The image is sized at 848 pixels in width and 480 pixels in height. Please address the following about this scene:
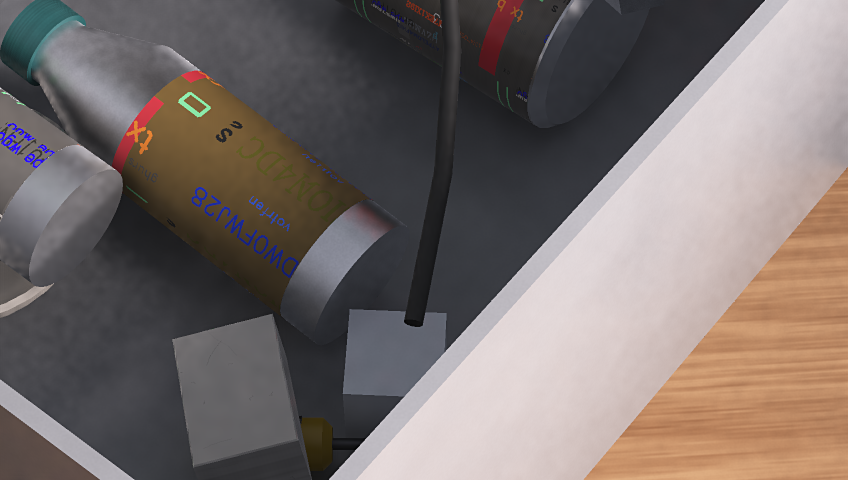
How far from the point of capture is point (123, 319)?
82.3 centimetres

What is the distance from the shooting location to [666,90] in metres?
0.875

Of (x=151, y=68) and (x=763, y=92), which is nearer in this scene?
(x=763, y=92)

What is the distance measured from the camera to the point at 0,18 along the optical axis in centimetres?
89.6

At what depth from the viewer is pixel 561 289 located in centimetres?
65.6

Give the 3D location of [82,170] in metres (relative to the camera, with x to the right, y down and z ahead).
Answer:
(-0.112, -0.023, 0.771)

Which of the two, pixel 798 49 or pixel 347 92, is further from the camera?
pixel 347 92

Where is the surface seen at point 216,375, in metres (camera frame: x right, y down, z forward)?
(-0.067, 0.044, 0.761)

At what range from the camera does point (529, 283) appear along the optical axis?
2.076 feet

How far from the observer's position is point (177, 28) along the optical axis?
0.893 meters

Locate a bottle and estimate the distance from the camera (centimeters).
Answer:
(212, 169), 78.8 centimeters

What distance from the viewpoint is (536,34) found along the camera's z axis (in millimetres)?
811

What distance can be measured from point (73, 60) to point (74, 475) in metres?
0.235

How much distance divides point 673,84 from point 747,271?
0.091 metres

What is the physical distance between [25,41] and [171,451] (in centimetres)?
15.2

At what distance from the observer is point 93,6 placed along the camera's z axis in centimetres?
89.9

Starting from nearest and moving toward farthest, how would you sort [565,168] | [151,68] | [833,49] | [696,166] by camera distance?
[696,166]
[833,49]
[151,68]
[565,168]

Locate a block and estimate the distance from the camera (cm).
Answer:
(240, 403), 75.1 cm

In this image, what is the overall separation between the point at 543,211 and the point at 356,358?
0.108 m
